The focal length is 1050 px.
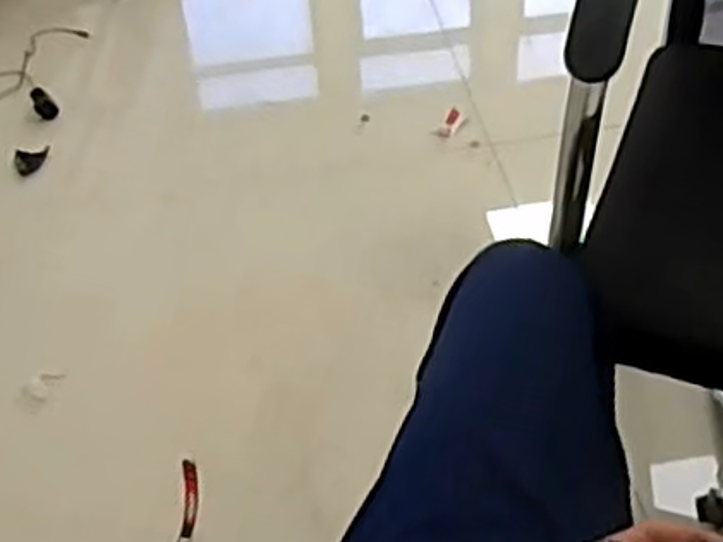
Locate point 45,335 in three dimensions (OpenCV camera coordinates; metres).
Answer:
(-0.428, 0.086, 1.445)

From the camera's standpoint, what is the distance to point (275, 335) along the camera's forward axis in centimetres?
153.3

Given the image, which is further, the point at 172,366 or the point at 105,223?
the point at 105,223

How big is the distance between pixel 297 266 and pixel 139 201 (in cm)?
29.1

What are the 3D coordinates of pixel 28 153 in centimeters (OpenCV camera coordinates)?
(-54.8, -19.4, 173.5)

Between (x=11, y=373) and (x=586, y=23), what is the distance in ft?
3.099

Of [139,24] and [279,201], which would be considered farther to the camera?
[139,24]

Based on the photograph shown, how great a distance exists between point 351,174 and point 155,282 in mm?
377

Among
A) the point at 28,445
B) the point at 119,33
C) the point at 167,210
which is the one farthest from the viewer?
the point at 119,33

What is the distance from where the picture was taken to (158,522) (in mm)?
1217

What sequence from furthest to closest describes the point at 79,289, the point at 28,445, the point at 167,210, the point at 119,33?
the point at 119,33 → the point at 167,210 → the point at 79,289 → the point at 28,445

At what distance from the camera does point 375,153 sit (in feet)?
5.708

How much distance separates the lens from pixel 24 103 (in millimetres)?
1826

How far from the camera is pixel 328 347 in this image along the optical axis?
153.5 cm

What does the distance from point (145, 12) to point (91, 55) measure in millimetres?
203

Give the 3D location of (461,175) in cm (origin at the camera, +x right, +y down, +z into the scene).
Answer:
(16.1, -15.4, 168.9)

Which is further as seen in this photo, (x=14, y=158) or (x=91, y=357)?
(x=14, y=158)

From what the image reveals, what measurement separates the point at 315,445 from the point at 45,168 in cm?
71.4

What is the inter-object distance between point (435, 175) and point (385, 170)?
8.5cm

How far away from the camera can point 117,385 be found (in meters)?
1.399

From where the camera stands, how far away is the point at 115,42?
2.159m

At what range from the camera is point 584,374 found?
0.697 meters

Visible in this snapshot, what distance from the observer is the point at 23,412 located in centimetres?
136.5
